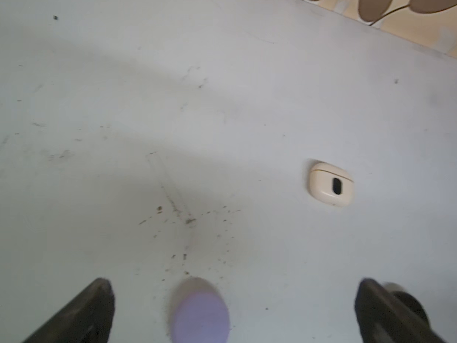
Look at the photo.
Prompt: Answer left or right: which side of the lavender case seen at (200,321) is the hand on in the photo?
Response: right

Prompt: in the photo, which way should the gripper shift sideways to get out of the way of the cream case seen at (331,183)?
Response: left

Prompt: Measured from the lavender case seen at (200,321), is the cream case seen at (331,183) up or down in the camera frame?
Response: up

